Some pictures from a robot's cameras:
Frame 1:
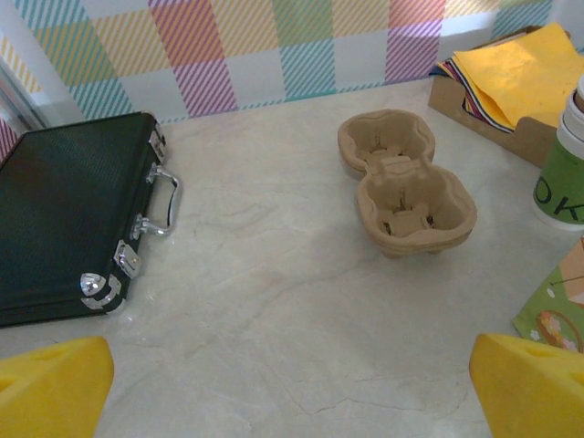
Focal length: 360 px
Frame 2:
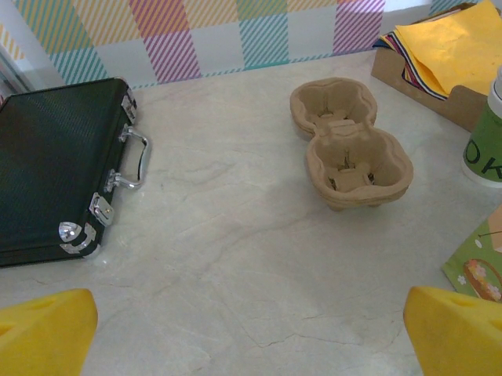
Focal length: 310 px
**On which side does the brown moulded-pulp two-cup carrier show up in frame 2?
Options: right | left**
right

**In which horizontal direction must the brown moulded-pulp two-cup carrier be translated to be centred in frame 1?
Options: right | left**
left

